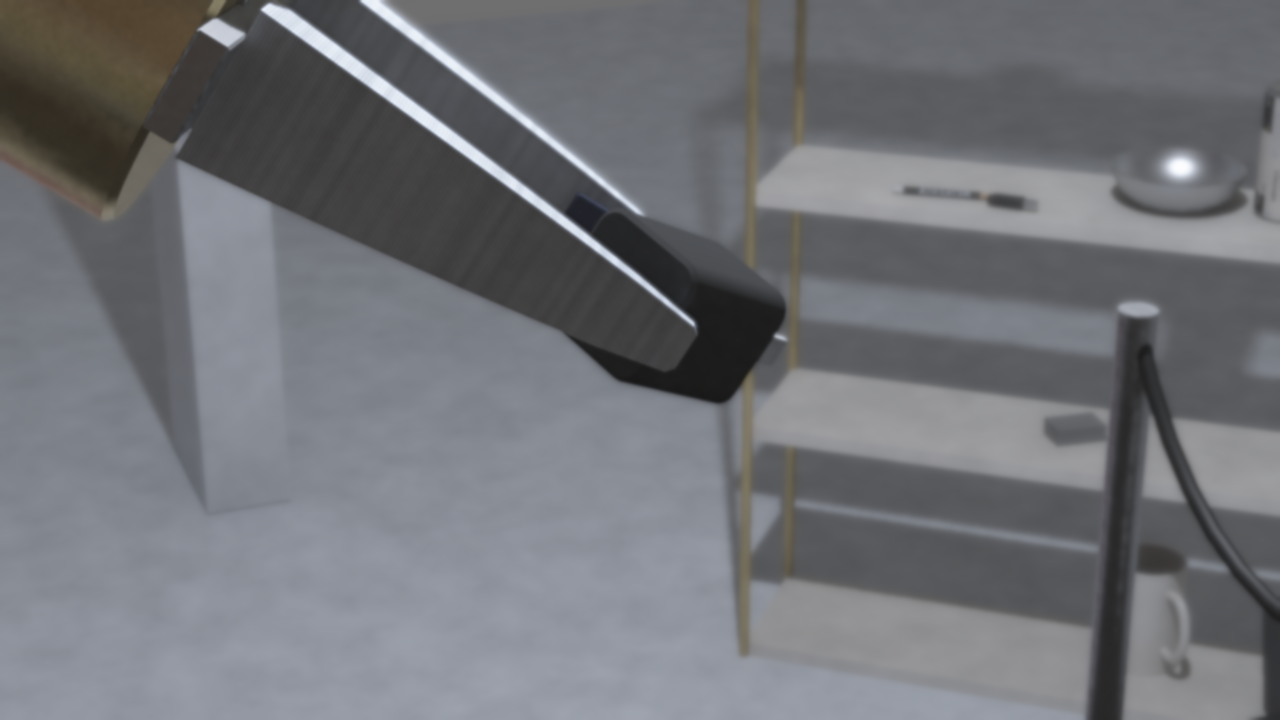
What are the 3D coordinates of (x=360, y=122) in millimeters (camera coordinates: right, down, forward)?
(-47, -40, 379)

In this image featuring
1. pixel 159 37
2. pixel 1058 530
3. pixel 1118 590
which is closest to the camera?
pixel 159 37

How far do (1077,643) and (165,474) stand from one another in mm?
1132

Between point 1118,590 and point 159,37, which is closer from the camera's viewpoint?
point 159,37

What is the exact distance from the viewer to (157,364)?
310.2 centimetres

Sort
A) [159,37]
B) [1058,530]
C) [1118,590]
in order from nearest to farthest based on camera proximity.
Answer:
1. [159,37]
2. [1118,590]
3. [1058,530]

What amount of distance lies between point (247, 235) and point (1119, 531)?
1888 mm

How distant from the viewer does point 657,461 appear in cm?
280.3

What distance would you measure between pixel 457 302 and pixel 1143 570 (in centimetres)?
130.7

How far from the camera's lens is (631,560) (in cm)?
255.7

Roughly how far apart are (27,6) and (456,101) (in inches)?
3.85

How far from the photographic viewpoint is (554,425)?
2905mm

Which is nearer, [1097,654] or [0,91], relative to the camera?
[0,91]

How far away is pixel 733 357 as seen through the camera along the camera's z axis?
424 millimetres

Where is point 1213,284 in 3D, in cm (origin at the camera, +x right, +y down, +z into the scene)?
(85.7, -11.3, 337.4)

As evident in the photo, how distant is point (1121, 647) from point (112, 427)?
226.8cm

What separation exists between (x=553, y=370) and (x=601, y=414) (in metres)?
0.164

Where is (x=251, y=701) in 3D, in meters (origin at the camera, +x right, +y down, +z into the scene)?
(-0.392, 0.344, 2.276)

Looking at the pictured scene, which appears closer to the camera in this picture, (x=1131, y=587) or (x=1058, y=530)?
(x=1131, y=587)

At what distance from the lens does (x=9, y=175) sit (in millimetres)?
3897

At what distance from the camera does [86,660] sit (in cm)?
235.4

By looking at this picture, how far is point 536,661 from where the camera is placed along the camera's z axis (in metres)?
2.348

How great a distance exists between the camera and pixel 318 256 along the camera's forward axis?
350.6 centimetres
